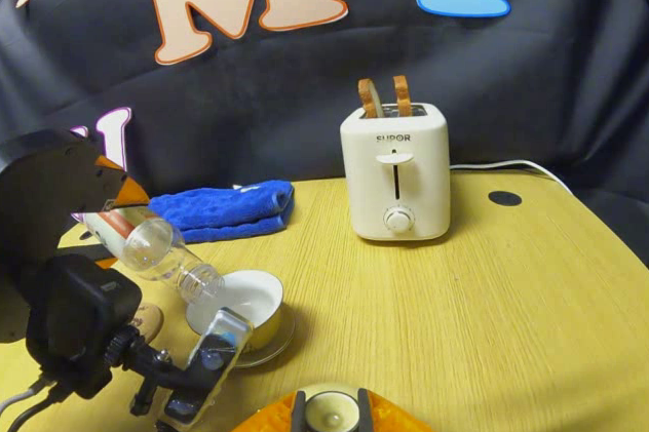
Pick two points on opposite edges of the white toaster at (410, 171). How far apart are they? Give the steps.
Physical span: about 12.1 cm
Edges: (345, 175), (449, 169)
Span in pixels = sqrt((449 - 345)^2 + (175 - 169)^2) = 104 px
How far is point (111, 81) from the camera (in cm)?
51.7
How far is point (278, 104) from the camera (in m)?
0.565
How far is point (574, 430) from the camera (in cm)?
16.0
